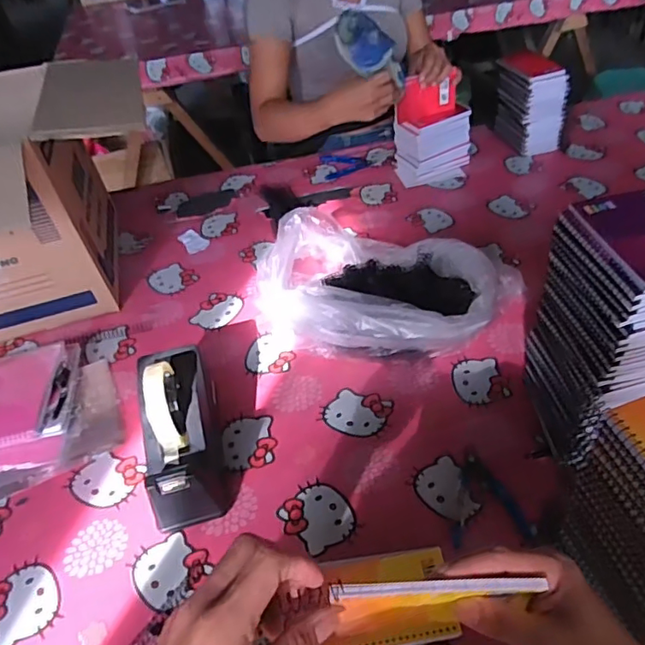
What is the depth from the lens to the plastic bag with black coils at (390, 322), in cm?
80.6
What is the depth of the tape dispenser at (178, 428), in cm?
63.3
